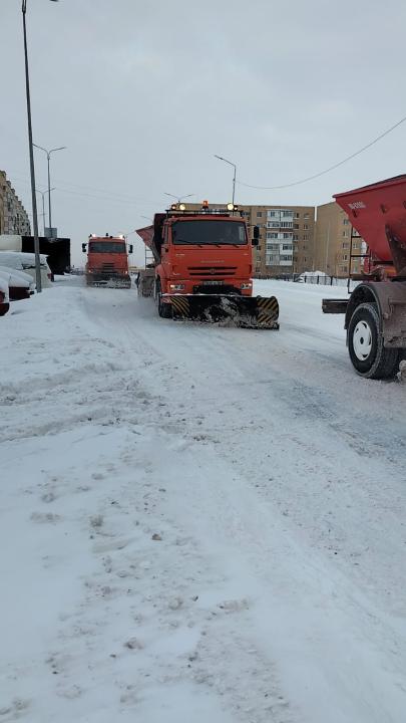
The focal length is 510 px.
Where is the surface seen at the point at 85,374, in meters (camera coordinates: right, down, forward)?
(-1.38, 0.15, 5.97)

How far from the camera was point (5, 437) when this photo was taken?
406cm

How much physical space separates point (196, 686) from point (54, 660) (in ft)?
1.69

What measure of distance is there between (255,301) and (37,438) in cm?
781

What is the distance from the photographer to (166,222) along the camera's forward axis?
12.4m

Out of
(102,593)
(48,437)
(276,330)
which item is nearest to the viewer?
(102,593)

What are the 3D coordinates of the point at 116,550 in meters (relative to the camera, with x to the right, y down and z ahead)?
(-0.42, 0.93, 2.49)

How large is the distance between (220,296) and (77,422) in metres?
7.32

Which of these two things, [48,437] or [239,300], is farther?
[239,300]

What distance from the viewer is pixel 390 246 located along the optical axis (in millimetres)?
6477

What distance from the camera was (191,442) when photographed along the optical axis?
4082 mm

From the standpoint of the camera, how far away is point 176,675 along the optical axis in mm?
1752

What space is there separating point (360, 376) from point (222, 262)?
18.9 feet

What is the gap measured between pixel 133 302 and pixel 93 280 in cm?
1070

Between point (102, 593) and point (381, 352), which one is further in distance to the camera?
point (381, 352)

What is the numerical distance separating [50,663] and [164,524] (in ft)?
3.39

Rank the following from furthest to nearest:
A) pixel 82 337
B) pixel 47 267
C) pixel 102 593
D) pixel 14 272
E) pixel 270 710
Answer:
1. pixel 47 267
2. pixel 14 272
3. pixel 82 337
4. pixel 102 593
5. pixel 270 710

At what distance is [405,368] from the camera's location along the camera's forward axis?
21.7 ft

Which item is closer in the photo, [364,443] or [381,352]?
[364,443]

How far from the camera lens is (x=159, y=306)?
12930 mm

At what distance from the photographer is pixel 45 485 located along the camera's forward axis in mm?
3168

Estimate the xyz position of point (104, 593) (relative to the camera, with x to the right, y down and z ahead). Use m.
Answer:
(-0.42, 0.99, 2.16)

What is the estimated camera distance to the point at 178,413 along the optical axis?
4840 mm
